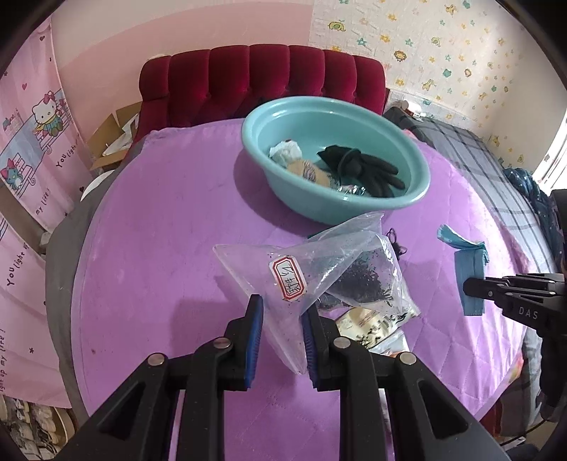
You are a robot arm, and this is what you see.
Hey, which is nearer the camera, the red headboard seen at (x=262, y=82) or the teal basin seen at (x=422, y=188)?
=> the teal basin
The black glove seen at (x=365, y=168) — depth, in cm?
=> about 29.1 cm
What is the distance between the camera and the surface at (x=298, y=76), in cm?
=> about 77.9 cm
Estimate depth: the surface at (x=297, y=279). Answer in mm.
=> about 117 mm
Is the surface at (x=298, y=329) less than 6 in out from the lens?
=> yes
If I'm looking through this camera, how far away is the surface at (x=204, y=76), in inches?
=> about 27.7 in
